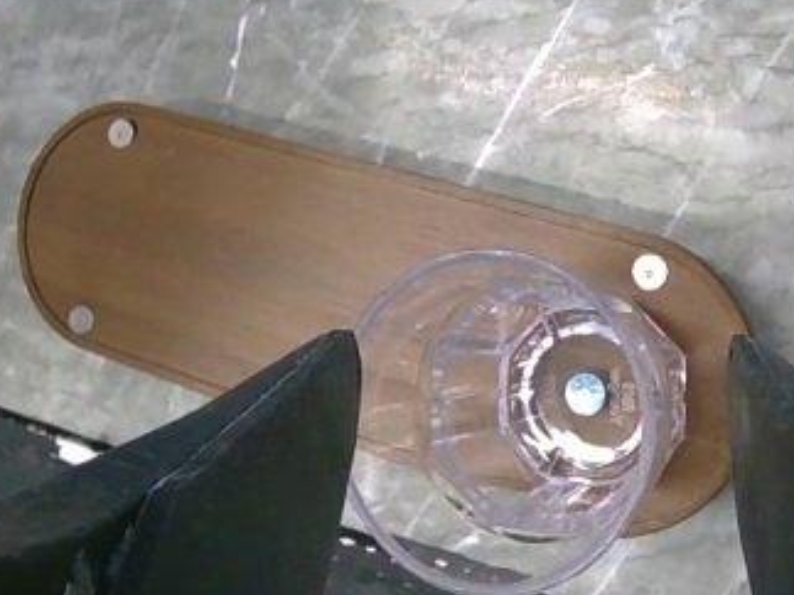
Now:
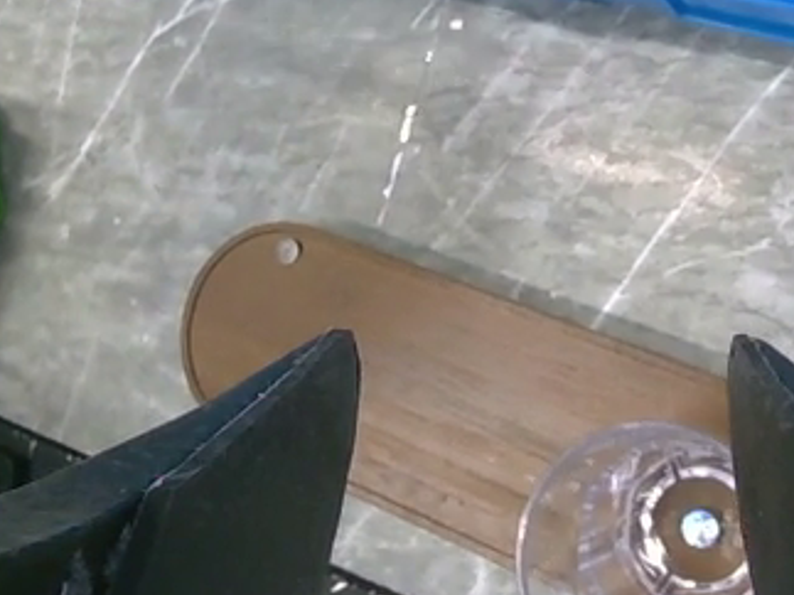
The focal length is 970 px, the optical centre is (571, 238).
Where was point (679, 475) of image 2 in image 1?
[558, 335]
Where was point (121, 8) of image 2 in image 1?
out of view
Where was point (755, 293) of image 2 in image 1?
[642, 128]
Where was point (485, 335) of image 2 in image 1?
[339, 202]
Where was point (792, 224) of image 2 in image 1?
[677, 45]
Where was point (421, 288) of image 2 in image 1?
[267, 158]
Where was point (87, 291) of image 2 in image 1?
out of view
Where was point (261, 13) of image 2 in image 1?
out of view
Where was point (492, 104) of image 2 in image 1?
out of view
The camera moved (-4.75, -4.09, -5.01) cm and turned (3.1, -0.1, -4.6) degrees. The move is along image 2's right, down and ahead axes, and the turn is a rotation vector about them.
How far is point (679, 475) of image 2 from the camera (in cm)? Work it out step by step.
In image 1: (558, 335)
Lens distortion: small
Corrected for the turn = (558, 335) rotated by (-3.1, 0.1, 4.6) degrees = (550, 387)
Parallax in x = 550 - 679 = -129 px
Pixels from centre = 550 - 571 = -21 px
Depth = (focal length × move right - pixels from centre × move ahead) / parallax = (970 × (-4.75) - (-21) × (-5.01)) / (-129) = (-4607.5 - 105.21) / (-129) = -4712.71 / (-129) = 36.5 cm
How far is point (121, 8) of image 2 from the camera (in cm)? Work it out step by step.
In image 1: out of view, so can't triangulate
Estimated depth ≈ 51.8 cm
